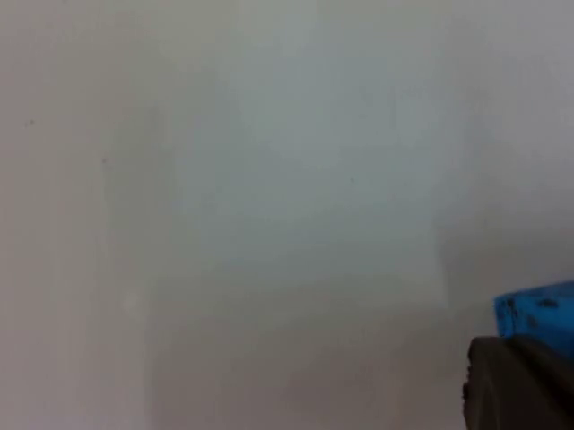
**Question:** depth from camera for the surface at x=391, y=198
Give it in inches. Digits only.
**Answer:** 5.9

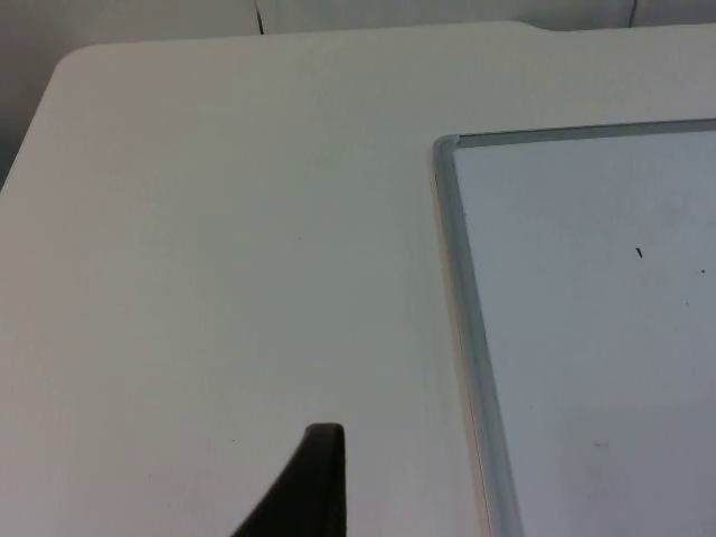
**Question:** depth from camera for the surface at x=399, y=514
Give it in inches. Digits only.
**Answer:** 15.4

